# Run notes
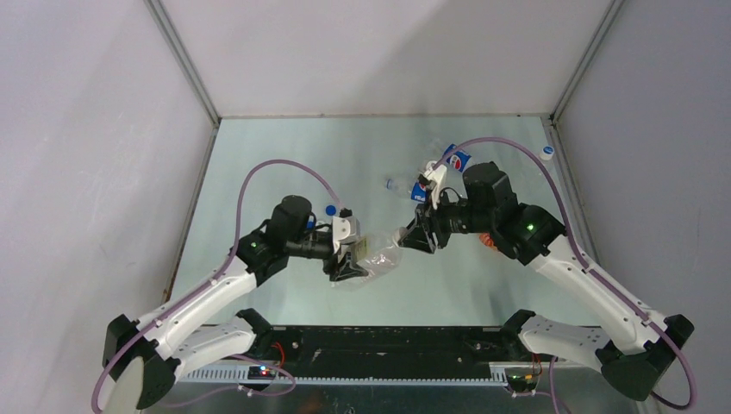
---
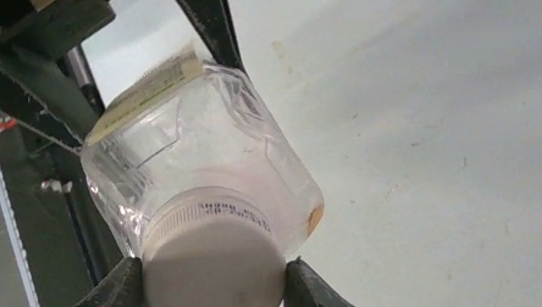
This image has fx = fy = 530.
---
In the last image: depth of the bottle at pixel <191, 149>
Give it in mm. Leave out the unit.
178
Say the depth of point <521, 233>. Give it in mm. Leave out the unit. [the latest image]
375
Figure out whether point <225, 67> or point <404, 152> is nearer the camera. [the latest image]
point <225, 67>
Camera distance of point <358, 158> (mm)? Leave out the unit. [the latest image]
418
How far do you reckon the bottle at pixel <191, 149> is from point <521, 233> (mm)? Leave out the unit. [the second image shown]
286
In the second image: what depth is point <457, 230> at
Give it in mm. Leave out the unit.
386
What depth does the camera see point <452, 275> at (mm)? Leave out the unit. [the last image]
377
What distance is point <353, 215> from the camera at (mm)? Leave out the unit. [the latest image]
406
